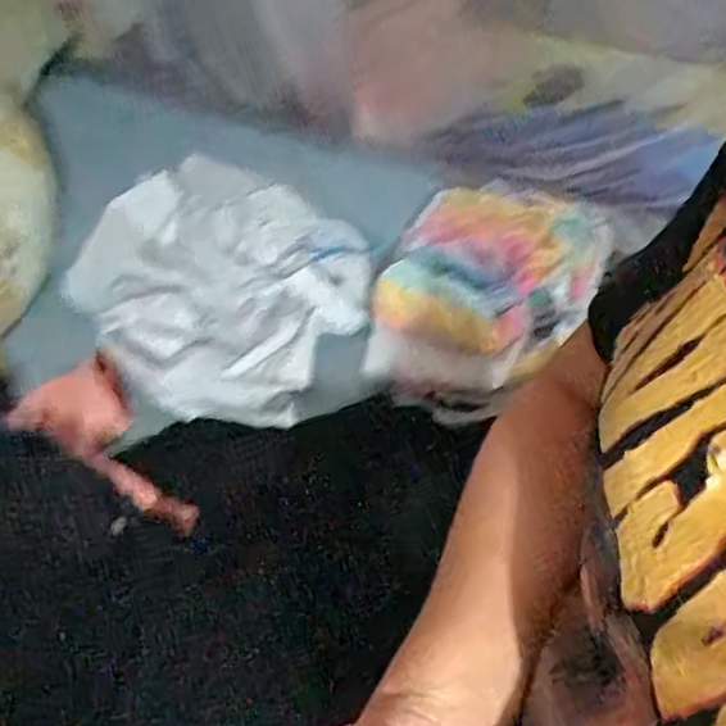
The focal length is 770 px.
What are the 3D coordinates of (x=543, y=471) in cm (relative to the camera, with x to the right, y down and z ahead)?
(8.0, 4.8, 34.1)

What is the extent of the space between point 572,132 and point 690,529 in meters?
1.122

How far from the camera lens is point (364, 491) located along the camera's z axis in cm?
80.6

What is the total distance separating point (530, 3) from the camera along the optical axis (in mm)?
1358

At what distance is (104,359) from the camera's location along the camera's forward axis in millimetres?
869

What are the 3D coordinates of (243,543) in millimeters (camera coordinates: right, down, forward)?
(-120, 181, 772)

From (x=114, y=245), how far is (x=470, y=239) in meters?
0.487

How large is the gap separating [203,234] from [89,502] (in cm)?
40.7

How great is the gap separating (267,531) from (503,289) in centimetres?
34.8

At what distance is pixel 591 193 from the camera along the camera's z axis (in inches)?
44.25

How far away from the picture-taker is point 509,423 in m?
0.364

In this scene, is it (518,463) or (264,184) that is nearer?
(518,463)

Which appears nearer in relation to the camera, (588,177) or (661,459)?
(661,459)

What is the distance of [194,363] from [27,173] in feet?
1.383

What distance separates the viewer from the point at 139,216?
100.8 centimetres

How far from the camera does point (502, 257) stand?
2.689 feet

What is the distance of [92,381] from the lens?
2.797ft

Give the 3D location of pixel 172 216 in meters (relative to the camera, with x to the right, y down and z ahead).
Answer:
(-0.254, -0.196, 1.026)

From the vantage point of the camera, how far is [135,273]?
0.922 m

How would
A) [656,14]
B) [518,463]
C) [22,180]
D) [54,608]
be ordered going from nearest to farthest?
[518,463]
[54,608]
[22,180]
[656,14]

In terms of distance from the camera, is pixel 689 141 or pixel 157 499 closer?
pixel 157 499

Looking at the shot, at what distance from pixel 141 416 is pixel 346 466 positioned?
23.0 cm

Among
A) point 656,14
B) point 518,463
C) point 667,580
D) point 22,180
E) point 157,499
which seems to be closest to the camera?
point 667,580
